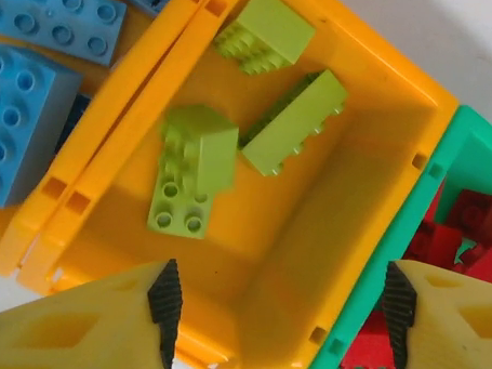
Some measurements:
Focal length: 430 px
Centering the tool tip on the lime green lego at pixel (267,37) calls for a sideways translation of 0.5 cm to the left.
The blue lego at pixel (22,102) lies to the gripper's left.
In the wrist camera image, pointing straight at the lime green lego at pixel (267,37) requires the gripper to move up.
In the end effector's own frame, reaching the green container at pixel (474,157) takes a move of 10.3 cm to the right, 4.0 cm down and 12.4 cm forward.
